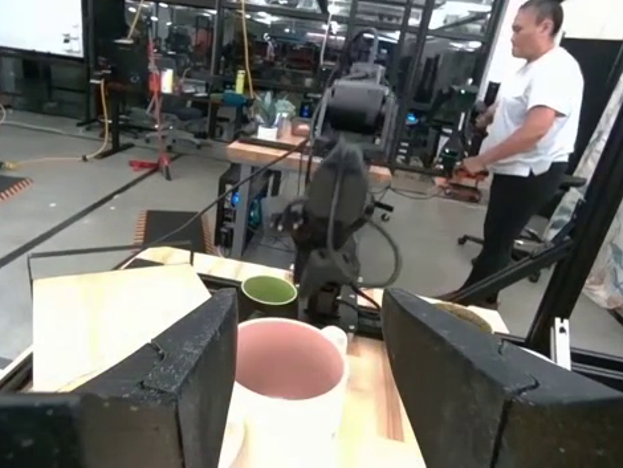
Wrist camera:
**Question:** Robot, is the pink mug at (x=288, y=375) under 500 mm from your finger tips?
[a] No [b] Yes
**Answer:** b

